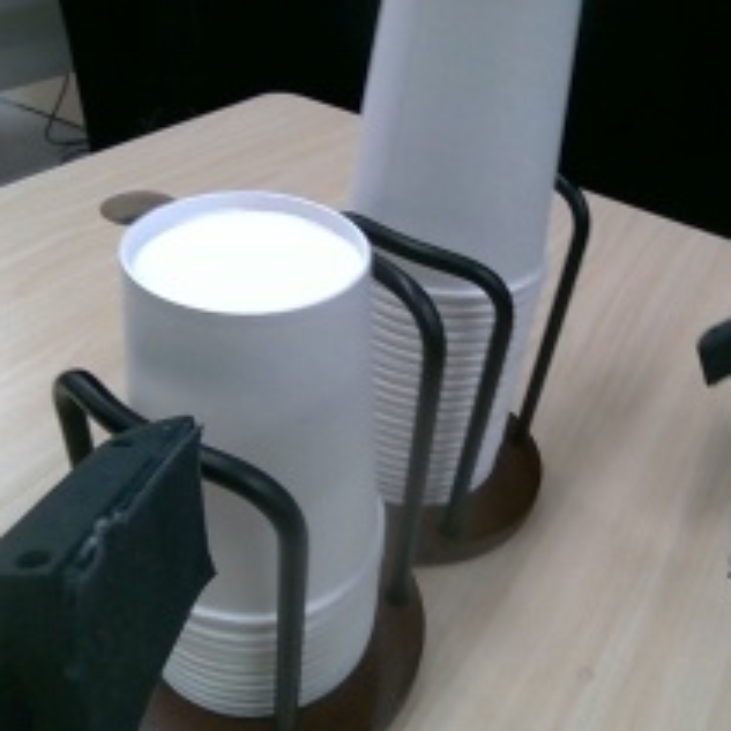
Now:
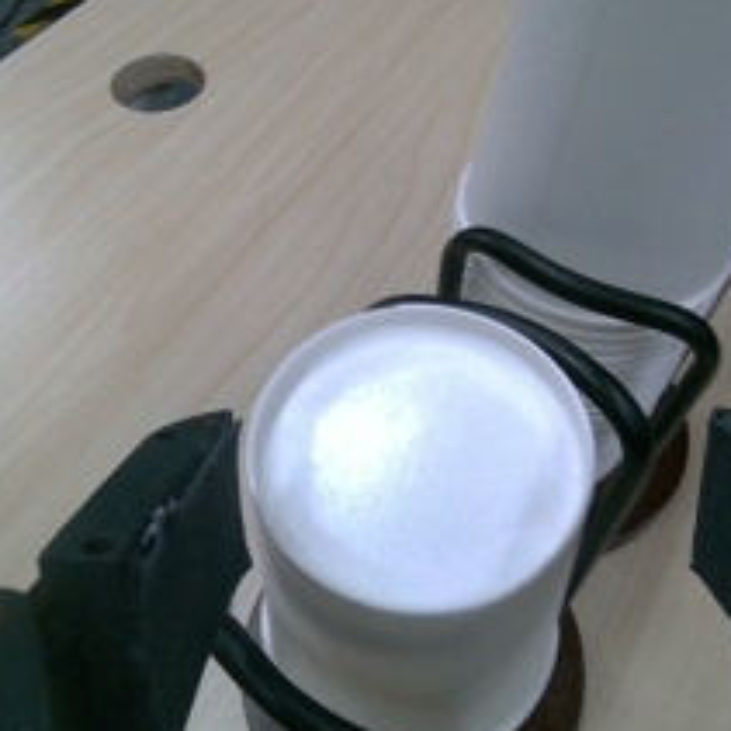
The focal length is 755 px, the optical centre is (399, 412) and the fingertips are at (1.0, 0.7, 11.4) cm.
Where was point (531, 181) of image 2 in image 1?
[382, 177]
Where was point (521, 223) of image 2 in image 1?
[374, 210]
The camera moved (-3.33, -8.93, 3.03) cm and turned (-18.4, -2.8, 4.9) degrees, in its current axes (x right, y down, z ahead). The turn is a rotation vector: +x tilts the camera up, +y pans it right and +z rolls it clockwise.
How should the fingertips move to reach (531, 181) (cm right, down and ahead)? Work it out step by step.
Same point in image 1: (382, 177)
Lens distortion: small
Corrected for the turn = (382, 177) rotated by (18.4, 2.8, -4.9) degrees = (384, -129)
Shift in y = -129 - 181 = -310 px
Pixels from centre = -129 - 412 = -541 px
Depth = (focal length * move down - pixels from centre * move ahead) / shift = (755 * (-8.93) - (-541) * 3.03) / (-310) = (-6742.15 - (-1639.23)) / (-310) = -5102.92 / (-310) = 16.5 cm
Right of the camera = (x - centre x) * depth / focal length = (531 - 399) * 16.5 / 755 = 2.9 cm
Down from the camera = (y - centre y) * depth / focal length = (181 - 412) * 16.5 / 755 = -5.0 cm
Offset = (right, down, depth) - fingertips = (2.9, -5.0, 16.5) - (1.0, 0.7, 11.4) = (1.9, -5.7, 5.1) cm
Between the fingers? no
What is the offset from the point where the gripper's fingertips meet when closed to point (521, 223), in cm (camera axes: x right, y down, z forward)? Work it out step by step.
Same point in image 1: (374, 210)
Lens distortion: small
Corrected for the turn = (374, 210) rotated by (18.4, 2.8, -4.9) degrees = (379, -83)
Shift in y = -83 - 223 = -306 px
Pixels from centre = -83 - 412 = -495 px
Depth = (focal length * move down - pixels from centre * move ahead) / shift = (755 * (-8.93) - (-495) * 3.03) / (-306) = (-6742.15 - (-1499.85)) / (-306) = -5242.3 / (-306) = 17.1 cm
Right of the camera = (x - centre x) * depth / focal length = (521 - 399) * 17.1 / 755 = 2.8 cm
Down from the camera = (y - centre y) * depth / focal length = (223 - 412) * 17.1 / 755 = -4.3 cm
Offset = (right, down, depth) - fingertips = (2.8, -4.3, 17.1) - (1.0, 0.7, 11.4) = (1.8, -5.0, 5.7) cm
Between the fingers? no
